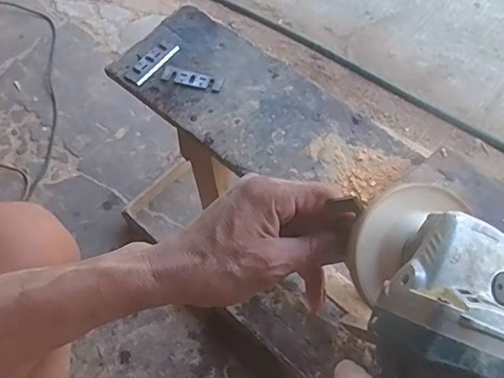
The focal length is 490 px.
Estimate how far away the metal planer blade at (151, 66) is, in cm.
66.3
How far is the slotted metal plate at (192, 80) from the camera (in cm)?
64.5
